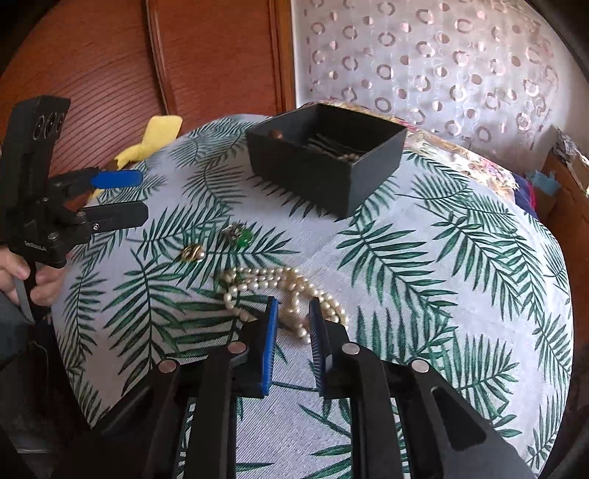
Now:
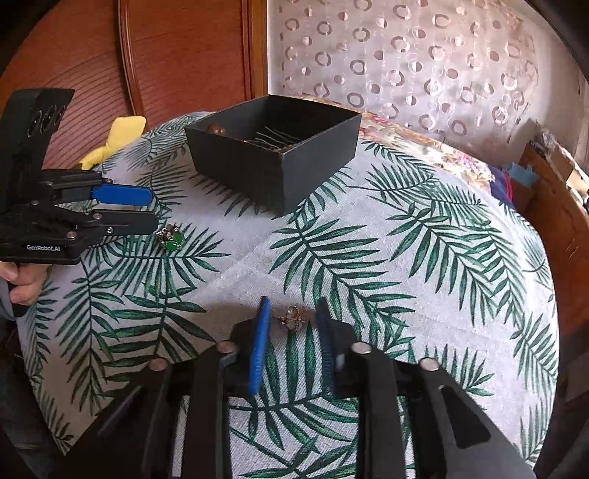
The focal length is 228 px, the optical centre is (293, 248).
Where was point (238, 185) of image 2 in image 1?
[299, 188]
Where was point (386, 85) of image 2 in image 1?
[413, 90]
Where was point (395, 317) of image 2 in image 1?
[442, 310]
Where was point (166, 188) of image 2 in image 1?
[223, 187]
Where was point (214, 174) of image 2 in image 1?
[274, 177]
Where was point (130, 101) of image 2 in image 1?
[163, 101]
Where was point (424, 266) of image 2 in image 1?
[463, 268]
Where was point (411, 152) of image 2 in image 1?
[441, 160]
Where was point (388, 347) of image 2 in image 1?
[438, 334]
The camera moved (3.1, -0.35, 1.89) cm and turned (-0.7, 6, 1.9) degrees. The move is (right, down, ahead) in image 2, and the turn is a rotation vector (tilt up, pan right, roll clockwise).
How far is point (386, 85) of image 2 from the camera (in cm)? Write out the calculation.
Match in image 1: (413, 90)
Lens distortion: too large to triangulate
Estimated depth ≈ 139.6 cm
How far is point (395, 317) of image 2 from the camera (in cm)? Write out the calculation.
Match in image 1: (442, 310)
Lens distortion: too large to triangulate
Estimated depth ≈ 12.4 cm
